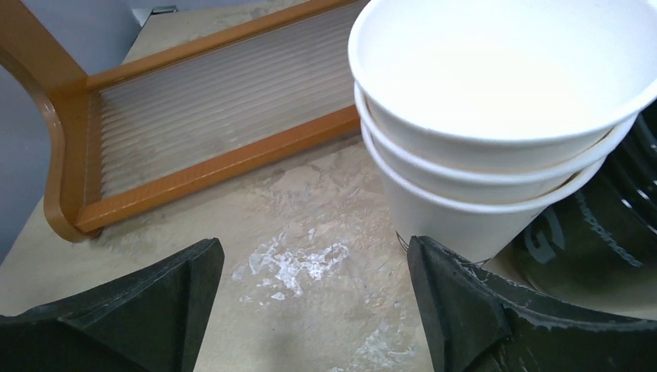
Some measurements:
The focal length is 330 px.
what is distance of the bare table at pixel (x=294, y=233) to the camera
Use inches. Leave out the unit. 9
The spot at pixel (x=206, y=167) vs the spot at pixel (x=491, y=151): how much deeper into the scene is the first, in inches? Leave out the unit. 6
Work out how far the spot at pixel (x=180, y=105) is from the bare table at pixel (x=294, y=233). Use inches. Leave out the unit. 8
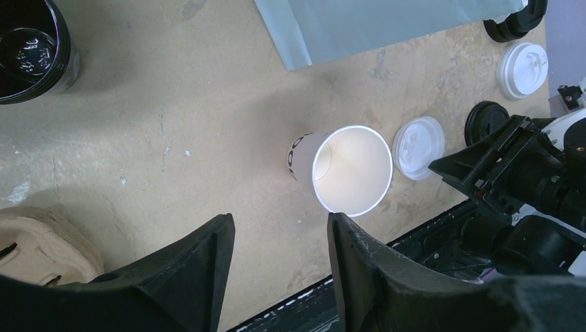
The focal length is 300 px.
what is distance of the spot at pixel (x=171, y=283) to the camera
Use inches. Leave out the unit. 3
The spot at pixel (x=443, y=39) vs the spot at pixel (x=382, y=277): how much deeper into the scene is the first, in inches? Leave out the unit. 14
Work out how far the spot at pixel (x=443, y=39) is from the black cup at pixel (x=30, y=48). Use inches. Leave out the unit. 19
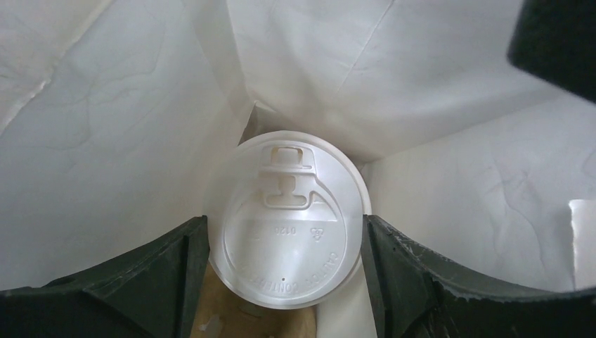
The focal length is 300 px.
what is distance of the spot at pixel (x=156, y=267) to the camera
Use inches. Leave out the unit. 4
Work out how far the spot at pixel (x=156, y=267) is from the spot at pixel (x=281, y=287). Use inches. Leave out the unit. 3
